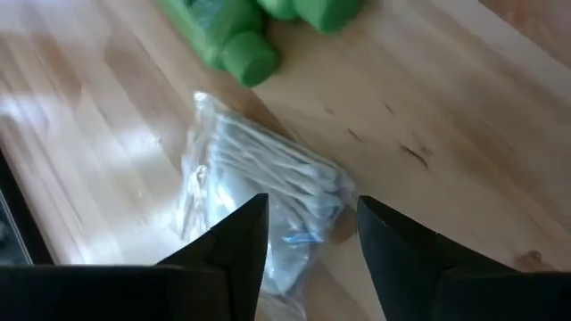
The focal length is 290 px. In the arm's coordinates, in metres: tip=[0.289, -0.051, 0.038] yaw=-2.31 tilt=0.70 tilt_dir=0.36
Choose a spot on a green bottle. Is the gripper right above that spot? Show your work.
Green bottle: at (327, 13)
Spot straight below the gripper: (325, 209)
Gap right in the image ~ 0.006 m
Gap up in the image ~ 0.073 m
Image right, in the arm's axes = (cos(yaw), sin(yaw)) = (cos(-2.31), sin(-2.31)) = (-0.674, -0.739)
Image up, in the arm's axes = (-sin(yaw), cos(yaw)) = (0.739, -0.674)
Move = gap right * image right + gap up * image up = 0.006 * (-0.674, -0.739) + 0.073 * (0.739, -0.674) = (0.050, -0.054) m
Goal = tip + move = (0.289, -0.051) + (0.050, -0.054) = (0.339, -0.105) m
Length of the move = sqrt(0.050**2 + (-0.054)**2) = 0.074 m
Lined up (within 0.02 m)? 0.074 >= 0.02, so no
